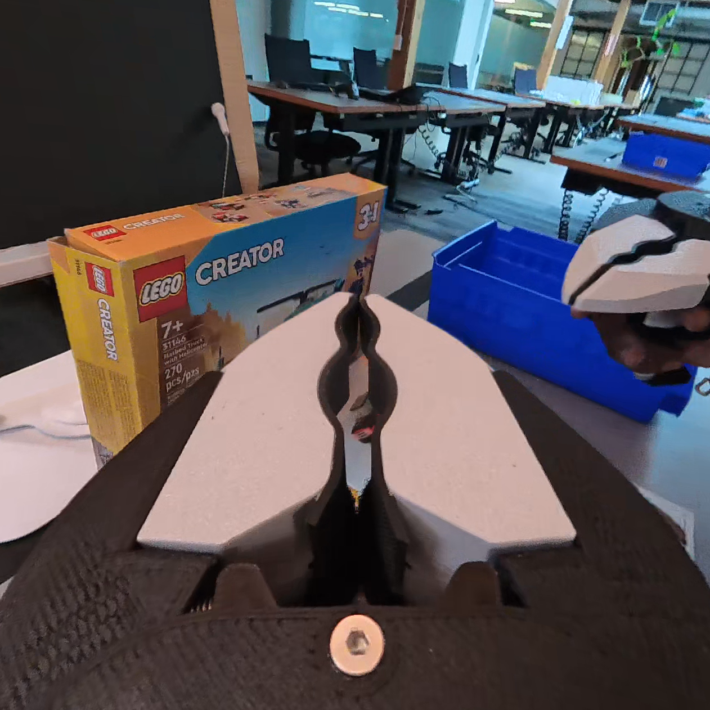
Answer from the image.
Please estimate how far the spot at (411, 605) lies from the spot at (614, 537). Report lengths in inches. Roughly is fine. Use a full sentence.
The distance of the spot at (411, 605) from the spot at (614, 537) is about 10 in.
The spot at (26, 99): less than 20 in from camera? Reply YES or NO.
YES
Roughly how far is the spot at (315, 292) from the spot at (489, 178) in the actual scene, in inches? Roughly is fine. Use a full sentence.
From the spot at (315, 292) to the spot at (489, 178) it is 193 in.
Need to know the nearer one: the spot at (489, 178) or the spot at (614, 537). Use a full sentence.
Between the spot at (614, 537) and the spot at (489, 178), the nearer to the camera turns out to be the spot at (614, 537).
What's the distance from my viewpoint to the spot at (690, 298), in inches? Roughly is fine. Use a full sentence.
The z-distance from the camera to the spot at (690, 298) is 8 in.
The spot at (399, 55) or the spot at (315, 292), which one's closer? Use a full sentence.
In the depth comparison of the spot at (315, 292) and the spot at (399, 55), the closer one is the spot at (315, 292).
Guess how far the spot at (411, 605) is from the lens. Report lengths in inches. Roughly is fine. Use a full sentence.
The camera's distance to the spot at (411, 605) comes out to 11 in.
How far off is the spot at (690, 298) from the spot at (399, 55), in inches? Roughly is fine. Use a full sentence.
The spot at (399, 55) and the spot at (690, 298) are 194 in apart.
